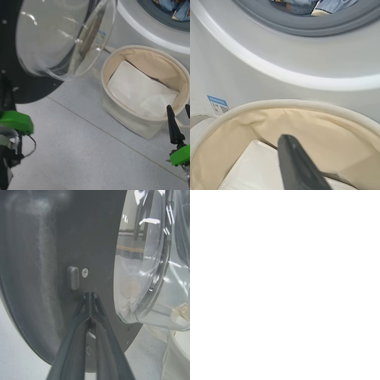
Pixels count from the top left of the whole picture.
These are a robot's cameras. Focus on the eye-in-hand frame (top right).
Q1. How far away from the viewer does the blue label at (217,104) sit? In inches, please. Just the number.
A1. 26.5

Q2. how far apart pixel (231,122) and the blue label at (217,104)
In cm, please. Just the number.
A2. 19.5

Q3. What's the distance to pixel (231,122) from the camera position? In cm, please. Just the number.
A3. 49.2

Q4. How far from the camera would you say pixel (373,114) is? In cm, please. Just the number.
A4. 42.1

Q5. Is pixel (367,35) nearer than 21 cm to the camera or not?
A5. No.

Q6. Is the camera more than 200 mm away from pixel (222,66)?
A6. Yes.

